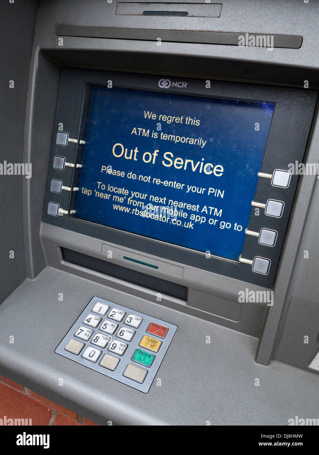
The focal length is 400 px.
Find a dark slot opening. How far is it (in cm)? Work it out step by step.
Position in the image: (125, 274)
Endpoints: (62, 253), (186, 295)
Size in the image = sqrt((186 - 62)^2 + (295 - 253)^2) = 131 px
Physical size: about 21.7 cm
Distance from the camera = focal length * physical size / size in the image = 400 * 21.7 / 131 = 66.3 cm
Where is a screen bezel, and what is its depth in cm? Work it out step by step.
Position in the image: (277, 138)
Endpoints: (52, 143), (295, 179)
Size in the image = sqrt((295 - 52)^2 + (179 - 143)^2) = 246 px
Physical size: about 35.0 cm
Distance from the camera = focal length * physical size / size in the image = 400 * 35.0 / 246 = 56.9 cm
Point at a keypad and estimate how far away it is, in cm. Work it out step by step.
Position in the image: (118, 343)
Endpoints: (68, 331), (165, 354)
Size in the image = sqrt((165 - 68)^2 + (354 - 331)^2) = 100 px
Physical size: about 14.6 cm
Distance from the camera = focal length * physical size / size in the image = 400 * 14.6 / 100 = 58.4 cm
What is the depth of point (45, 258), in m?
0.717
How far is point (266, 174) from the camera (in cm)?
54.4
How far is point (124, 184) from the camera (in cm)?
63.0
